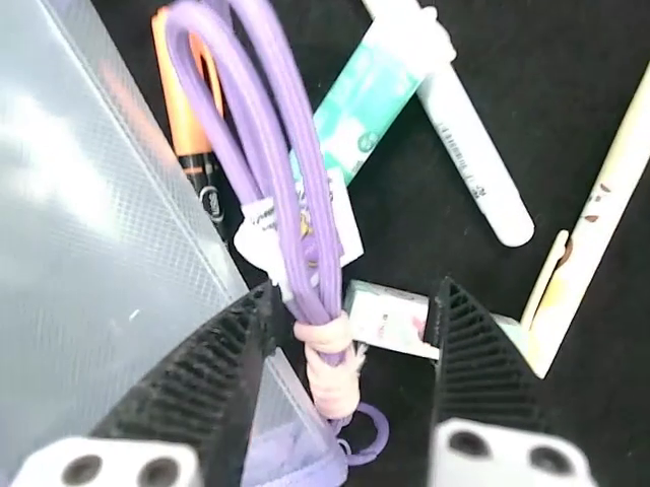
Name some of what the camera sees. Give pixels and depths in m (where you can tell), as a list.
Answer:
- pouch [80,264]: 0.144 m
- small eraser [391,320]: 0.147 m
- teal stick [372,96]: 0.133 m
- cord [258,152]

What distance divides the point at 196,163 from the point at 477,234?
96 millimetres

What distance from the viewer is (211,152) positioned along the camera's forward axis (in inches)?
5.46

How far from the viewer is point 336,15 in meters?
0.145

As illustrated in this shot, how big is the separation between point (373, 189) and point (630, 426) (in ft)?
0.442

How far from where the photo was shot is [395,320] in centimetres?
14.7

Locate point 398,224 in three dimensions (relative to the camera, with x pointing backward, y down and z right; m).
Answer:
(-0.157, -0.005, 0.027)

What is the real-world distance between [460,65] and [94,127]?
11.3cm

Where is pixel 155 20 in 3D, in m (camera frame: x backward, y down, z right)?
(-0.139, -0.065, -0.049)

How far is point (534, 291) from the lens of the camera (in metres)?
0.160

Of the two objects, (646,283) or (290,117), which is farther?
(646,283)

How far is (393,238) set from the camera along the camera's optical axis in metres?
0.158

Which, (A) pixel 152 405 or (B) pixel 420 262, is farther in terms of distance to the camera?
(B) pixel 420 262

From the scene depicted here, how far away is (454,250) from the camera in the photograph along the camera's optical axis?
0.159m

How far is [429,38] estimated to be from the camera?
132 millimetres

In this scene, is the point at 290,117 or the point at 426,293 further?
the point at 426,293

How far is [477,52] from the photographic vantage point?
0.487 ft

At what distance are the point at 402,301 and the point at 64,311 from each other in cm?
10.7
